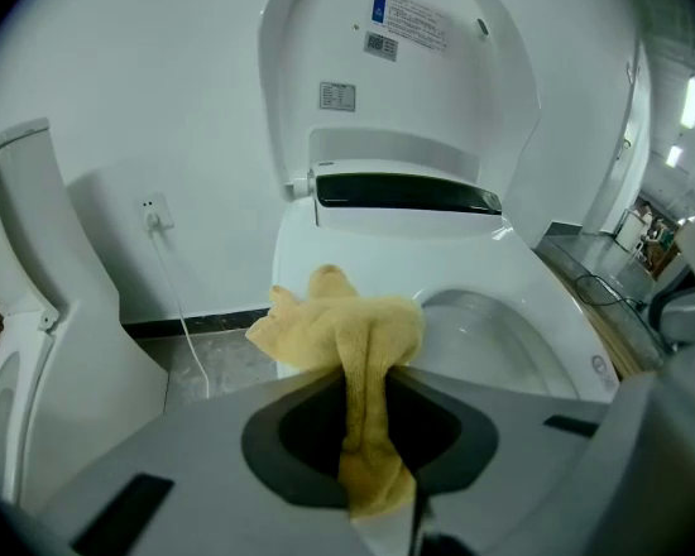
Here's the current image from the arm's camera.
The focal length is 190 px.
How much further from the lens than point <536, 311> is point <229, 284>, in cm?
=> about 31.4 cm
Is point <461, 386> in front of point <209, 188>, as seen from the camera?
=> yes
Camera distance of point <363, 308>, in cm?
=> about 10.1 cm
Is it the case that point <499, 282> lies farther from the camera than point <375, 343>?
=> yes
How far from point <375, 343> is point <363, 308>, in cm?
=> about 1.9 cm
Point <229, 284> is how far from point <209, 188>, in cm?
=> about 26.6 cm
